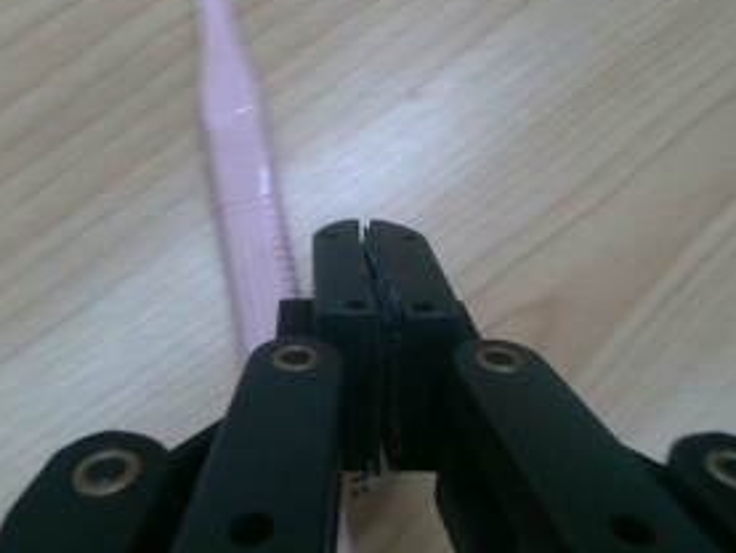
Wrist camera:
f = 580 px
Q1. What's the straight distance from the point at 41,376 over to the point at 94,171 in mm? A rough figure will do.
A1. 43

Q2. Find the real distance, not the image one, between the point at 19,206 and the point at 197,392. Measure in mm. A rough figure will do.
A2. 52

Q3. depth of the point at 197,392
Measure in mm. A rough figure will do.
A3. 107

Q4. Tell me which of the point at 668,288 and the point at 19,206 is more distant from the lens.
A4. point at 668,288

Q5. Taking depth into account, what's the distance between the point at 219,136 and the point at 668,288 in mm? A rough figure will do.
A5. 104

Q6. How far from the camera would you say the point at 94,171 is in mm? A rough figure will do.
A6. 116

Q7. Could you estimate how far the point at 219,136 is from the camera in mm? A rough figure will do.
A7. 123

Q8. The point at 41,376 and the point at 375,171: which one is nearer to the camera?
A8. point at 41,376

